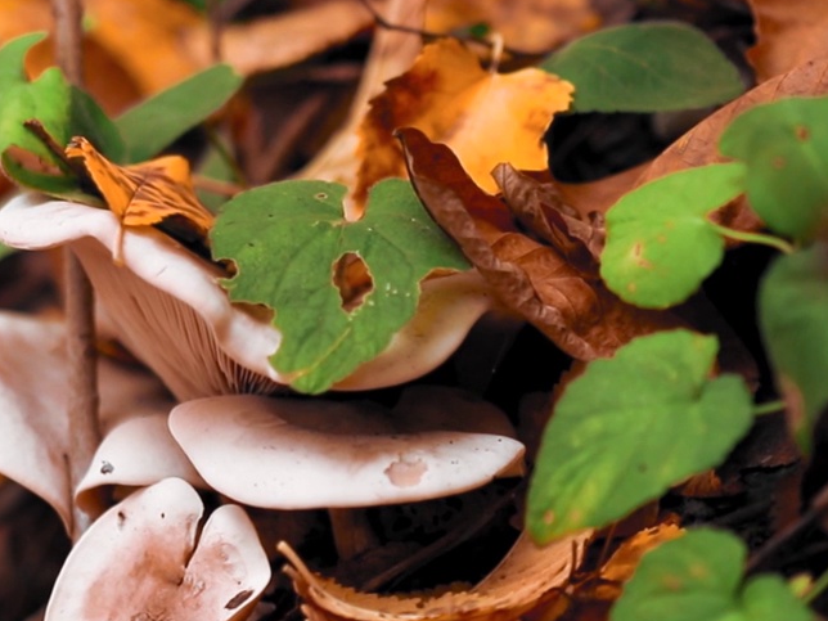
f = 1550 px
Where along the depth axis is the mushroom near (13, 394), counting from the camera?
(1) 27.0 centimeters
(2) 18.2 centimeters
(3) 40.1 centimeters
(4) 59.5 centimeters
(1) 27.0 centimeters
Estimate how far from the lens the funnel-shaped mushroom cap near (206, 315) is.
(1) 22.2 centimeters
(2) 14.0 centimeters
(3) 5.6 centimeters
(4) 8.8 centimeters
(1) 22.2 centimeters
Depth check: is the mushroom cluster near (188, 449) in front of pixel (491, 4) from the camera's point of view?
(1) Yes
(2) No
(1) Yes
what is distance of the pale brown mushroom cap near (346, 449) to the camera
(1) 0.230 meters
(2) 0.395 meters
(1) 0.230 meters
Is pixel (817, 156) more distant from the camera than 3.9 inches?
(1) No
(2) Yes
(2) Yes
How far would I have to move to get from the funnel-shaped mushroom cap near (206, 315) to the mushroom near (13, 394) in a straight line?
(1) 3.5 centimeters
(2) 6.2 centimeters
(2) 6.2 centimeters
